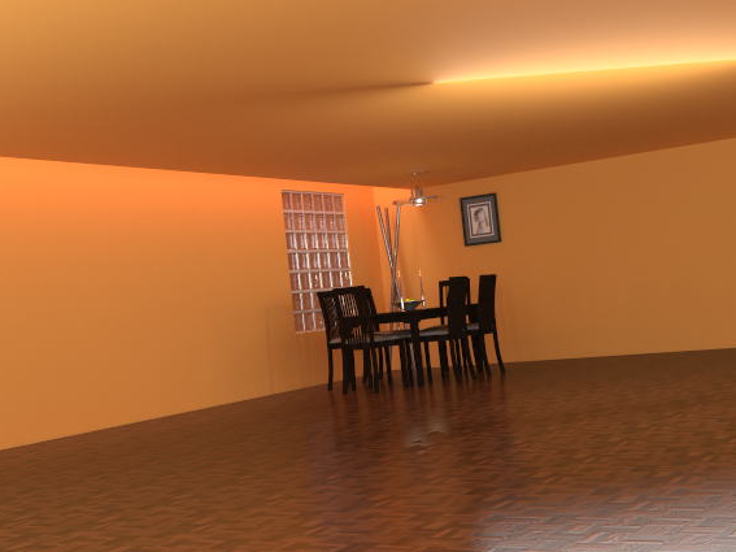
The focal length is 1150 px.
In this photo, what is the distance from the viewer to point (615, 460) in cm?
425

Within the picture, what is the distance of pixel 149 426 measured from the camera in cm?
748

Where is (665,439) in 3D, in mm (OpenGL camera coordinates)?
(1174, -648, -4683)

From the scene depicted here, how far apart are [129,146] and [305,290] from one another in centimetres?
365

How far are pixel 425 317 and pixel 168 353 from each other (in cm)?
199

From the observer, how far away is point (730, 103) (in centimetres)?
765

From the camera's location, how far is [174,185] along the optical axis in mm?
8578

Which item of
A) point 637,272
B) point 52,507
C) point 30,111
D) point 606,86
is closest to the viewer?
point 52,507

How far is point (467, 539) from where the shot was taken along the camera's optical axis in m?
3.10

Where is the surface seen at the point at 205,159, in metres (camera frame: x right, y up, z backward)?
(-1.07, 0.77, -7.52)

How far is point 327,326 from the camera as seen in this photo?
9.27m

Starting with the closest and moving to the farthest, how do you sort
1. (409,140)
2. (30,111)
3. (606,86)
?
(30,111), (606,86), (409,140)

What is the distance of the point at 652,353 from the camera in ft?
32.8

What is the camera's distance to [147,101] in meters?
5.40

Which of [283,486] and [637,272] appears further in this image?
[637,272]

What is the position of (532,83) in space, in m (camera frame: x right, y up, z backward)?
(0.86, 1.01, -6.10)

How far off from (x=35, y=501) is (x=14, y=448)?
2.45m

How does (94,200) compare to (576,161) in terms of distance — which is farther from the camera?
(576,161)

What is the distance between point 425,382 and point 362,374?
1.72 metres

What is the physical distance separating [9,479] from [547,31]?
317 centimetres

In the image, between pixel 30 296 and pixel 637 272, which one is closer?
pixel 30 296

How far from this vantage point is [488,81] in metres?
5.88

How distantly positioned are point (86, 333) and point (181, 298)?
3.52 ft
